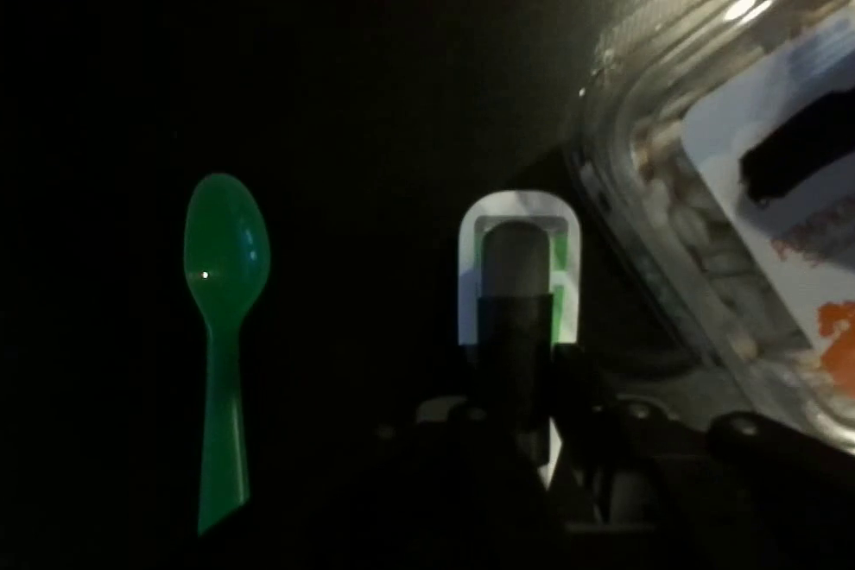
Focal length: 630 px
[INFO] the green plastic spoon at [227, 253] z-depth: 23.4 cm.
